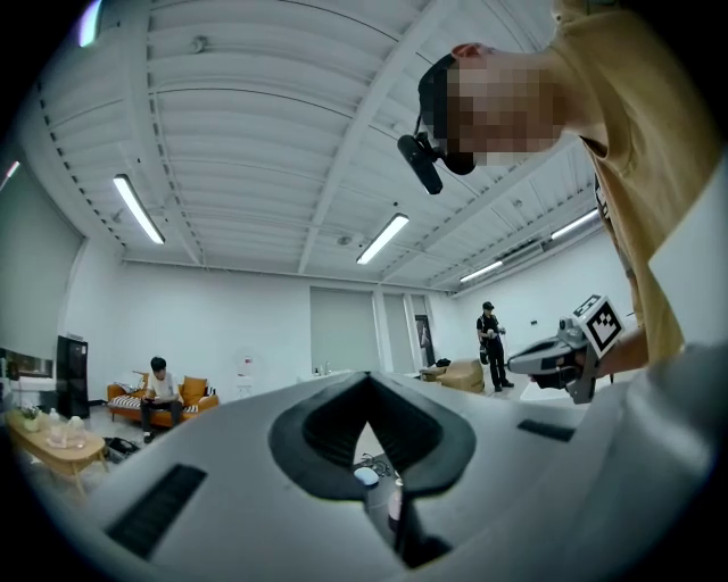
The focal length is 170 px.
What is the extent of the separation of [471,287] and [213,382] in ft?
20.293

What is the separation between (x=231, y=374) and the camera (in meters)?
2.174

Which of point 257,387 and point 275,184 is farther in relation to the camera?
point 257,387

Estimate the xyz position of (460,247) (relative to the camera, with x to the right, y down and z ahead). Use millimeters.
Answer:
(1945, -848, 3135)

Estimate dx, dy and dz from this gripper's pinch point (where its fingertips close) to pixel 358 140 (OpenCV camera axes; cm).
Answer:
(-4.3, -124.2, 100.3)

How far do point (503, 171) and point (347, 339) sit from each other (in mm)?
3736

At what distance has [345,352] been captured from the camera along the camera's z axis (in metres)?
3.308

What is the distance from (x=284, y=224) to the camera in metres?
2.147

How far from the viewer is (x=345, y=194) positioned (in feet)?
6.020

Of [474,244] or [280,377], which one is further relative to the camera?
[474,244]

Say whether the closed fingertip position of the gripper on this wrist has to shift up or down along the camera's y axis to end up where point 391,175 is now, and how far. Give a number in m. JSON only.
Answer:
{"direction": "up", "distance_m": 1.282}

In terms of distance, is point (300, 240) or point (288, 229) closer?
point (288, 229)

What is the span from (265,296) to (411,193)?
2869mm

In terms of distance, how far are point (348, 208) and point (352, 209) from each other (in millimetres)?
49

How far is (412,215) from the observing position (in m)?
2.259

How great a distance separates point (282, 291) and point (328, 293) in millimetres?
937

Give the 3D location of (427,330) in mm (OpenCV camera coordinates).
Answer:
(1770, 1139, 4532)

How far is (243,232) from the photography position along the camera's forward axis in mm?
2124

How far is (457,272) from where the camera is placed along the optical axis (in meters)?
3.903

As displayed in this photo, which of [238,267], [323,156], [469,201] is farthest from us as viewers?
[238,267]

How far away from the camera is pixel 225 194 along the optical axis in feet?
4.877

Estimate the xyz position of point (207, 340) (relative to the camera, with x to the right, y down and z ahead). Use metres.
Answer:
(-2.520, 0.831, 2.155)

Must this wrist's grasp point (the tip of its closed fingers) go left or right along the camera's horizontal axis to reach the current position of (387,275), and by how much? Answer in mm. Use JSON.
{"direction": "right", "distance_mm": 526}

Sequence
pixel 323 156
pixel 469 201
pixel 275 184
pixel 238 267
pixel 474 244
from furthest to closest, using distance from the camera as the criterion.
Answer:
pixel 474 244 > pixel 238 267 > pixel 469 201 > pixel 275 184 > pixel 323 156

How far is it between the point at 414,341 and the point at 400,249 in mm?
2337

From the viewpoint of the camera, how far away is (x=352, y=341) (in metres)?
3.465

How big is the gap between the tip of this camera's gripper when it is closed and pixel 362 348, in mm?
3611
